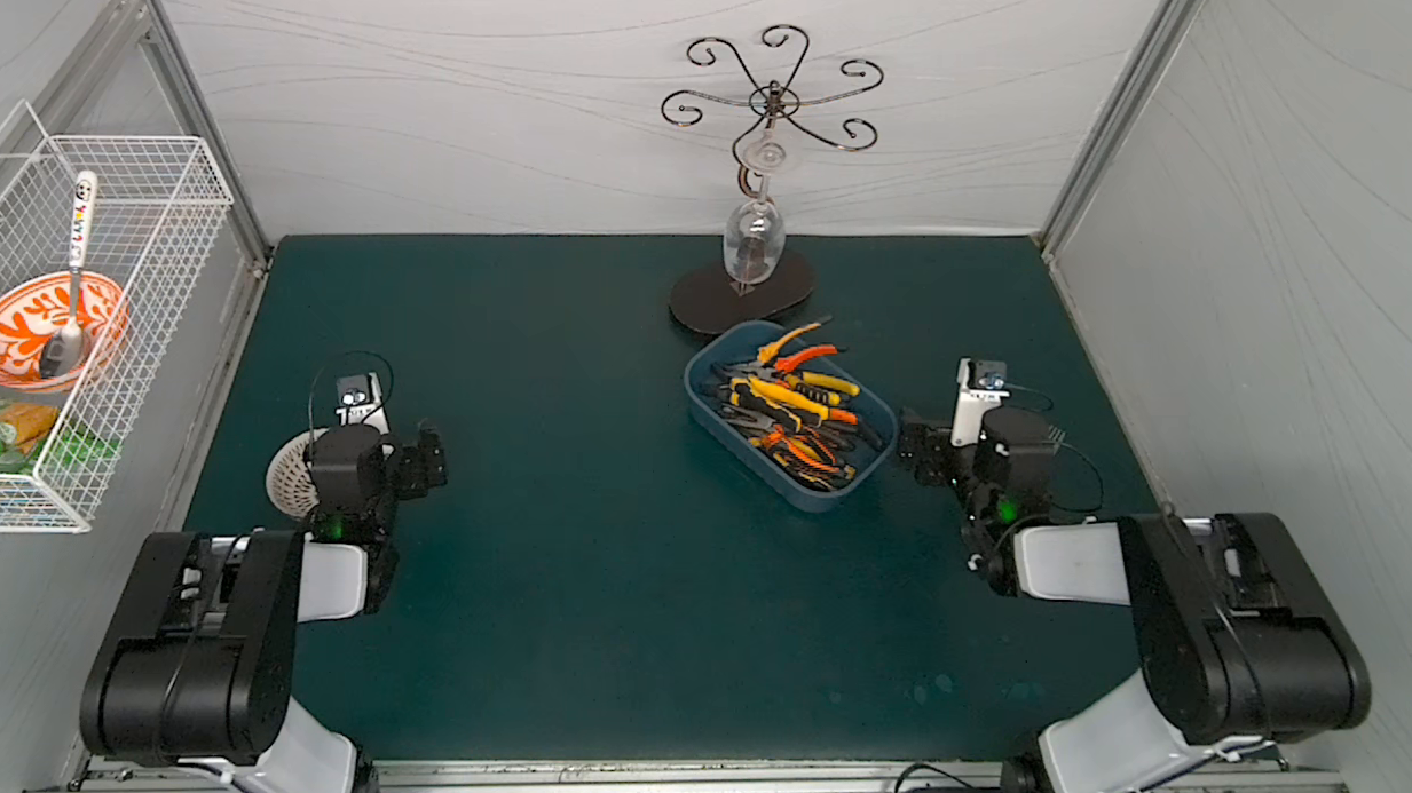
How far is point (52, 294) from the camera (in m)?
0.698
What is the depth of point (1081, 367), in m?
1.114
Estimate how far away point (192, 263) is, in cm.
76.7
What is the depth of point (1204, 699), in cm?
46.2
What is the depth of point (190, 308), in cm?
75.2
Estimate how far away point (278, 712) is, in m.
0.485
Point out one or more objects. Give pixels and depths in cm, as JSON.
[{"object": "black metal glass stand", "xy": [706, 306], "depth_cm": 115.2}, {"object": "clear wine glass", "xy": [752, 238], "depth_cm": 100.9}, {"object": "green plastic package", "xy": [22, 435], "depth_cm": 57.0}, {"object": "orange patterned plate", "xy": [8, 335], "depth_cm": 68.5}, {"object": "white wire basket", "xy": [9, 361], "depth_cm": 67.7}, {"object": "white handled utensil", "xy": [75, 335], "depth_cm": 68.4}]
